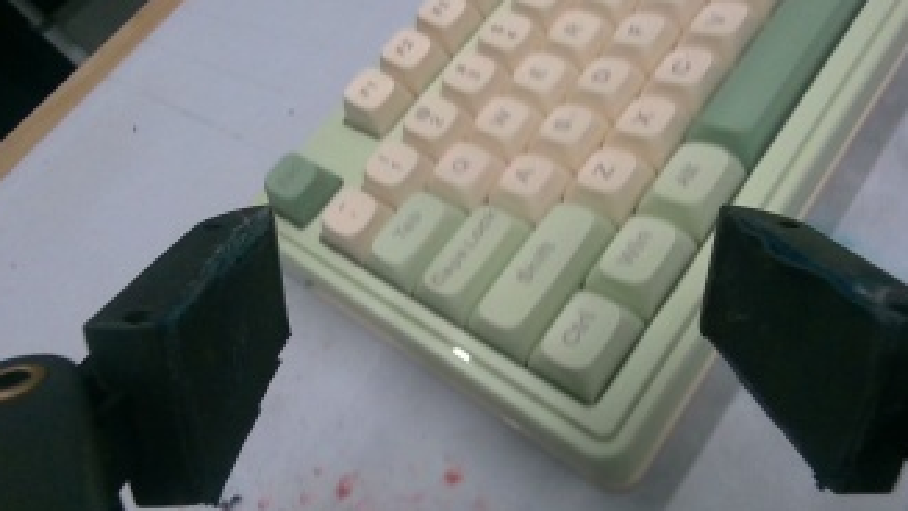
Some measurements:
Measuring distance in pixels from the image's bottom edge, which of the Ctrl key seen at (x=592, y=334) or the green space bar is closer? The Ctrl key
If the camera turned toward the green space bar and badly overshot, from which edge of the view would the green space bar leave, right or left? Left
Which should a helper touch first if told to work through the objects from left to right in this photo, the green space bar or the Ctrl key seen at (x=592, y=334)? The Ctrl key
